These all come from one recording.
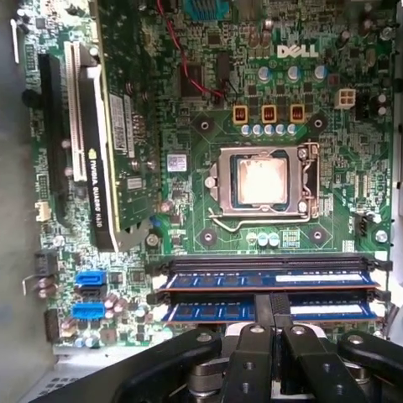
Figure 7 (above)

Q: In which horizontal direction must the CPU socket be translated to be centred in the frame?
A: left
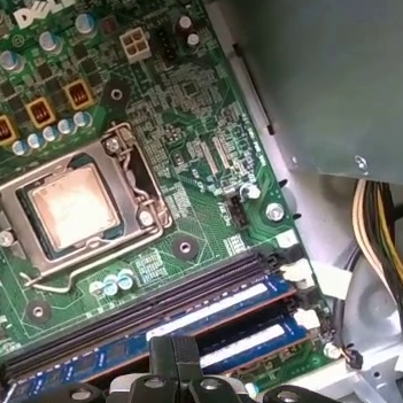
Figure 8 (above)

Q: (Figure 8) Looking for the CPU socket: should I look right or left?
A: left
